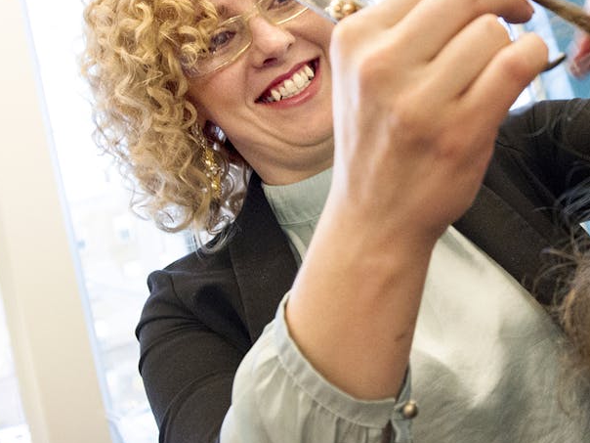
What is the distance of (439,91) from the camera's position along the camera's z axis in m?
0.48

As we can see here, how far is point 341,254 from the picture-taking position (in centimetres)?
53

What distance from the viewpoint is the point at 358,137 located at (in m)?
0.51

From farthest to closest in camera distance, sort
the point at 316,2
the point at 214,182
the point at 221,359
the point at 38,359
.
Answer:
the point at 38,359 > the point at 214,182 > the point at 221,359 > the point at 316,2

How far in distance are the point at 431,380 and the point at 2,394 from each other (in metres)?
1.65

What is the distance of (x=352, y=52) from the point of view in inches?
20.1

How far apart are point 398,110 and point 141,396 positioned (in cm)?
174

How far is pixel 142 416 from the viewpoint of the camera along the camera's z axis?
2057 mm

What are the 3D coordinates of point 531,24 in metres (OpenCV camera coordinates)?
(0.65, -0.54, 2.38)

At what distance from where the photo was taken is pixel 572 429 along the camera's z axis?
87 cm

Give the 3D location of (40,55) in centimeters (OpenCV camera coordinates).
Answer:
(-56, -37, 205)

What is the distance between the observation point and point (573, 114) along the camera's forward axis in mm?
975

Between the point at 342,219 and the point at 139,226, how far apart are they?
175 cm

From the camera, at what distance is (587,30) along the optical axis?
1.80 feet

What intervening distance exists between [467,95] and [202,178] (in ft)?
1.99

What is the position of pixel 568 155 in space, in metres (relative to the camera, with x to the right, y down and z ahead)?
(0.32, -0.08, 1.01)

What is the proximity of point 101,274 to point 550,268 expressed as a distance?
1.38 meters

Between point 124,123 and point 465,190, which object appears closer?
point 465,190

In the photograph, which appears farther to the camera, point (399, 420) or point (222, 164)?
point (222, 164)

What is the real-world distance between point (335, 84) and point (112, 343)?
5.24 ft

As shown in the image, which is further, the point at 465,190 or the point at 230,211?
the point at 230,211

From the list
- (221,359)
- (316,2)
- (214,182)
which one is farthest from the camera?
(214,182)

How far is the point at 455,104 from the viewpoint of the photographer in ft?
1.61
